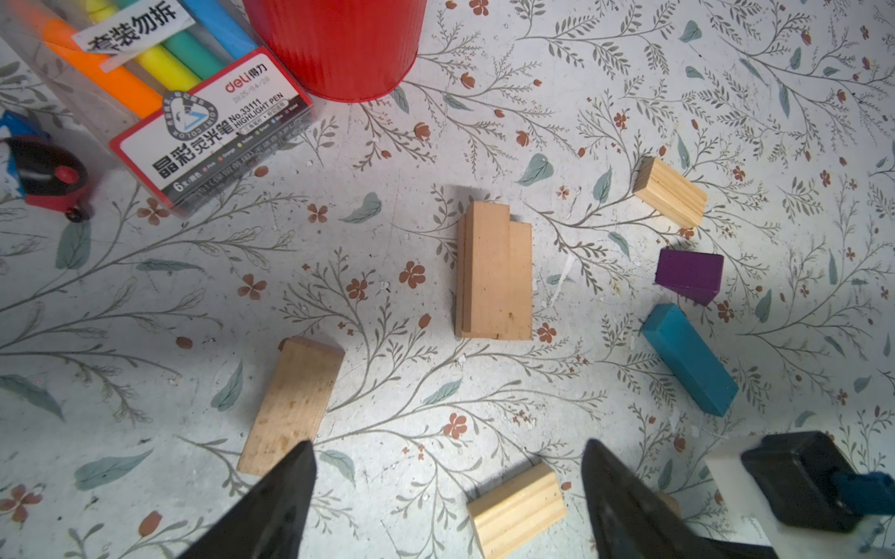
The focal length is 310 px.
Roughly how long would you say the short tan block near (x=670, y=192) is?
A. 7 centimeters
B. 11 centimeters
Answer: A
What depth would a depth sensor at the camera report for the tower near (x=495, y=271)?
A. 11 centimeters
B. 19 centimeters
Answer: B
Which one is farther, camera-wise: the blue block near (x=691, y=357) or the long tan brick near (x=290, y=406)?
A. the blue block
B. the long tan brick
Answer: A
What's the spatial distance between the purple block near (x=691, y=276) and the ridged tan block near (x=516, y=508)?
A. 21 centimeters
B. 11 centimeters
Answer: A
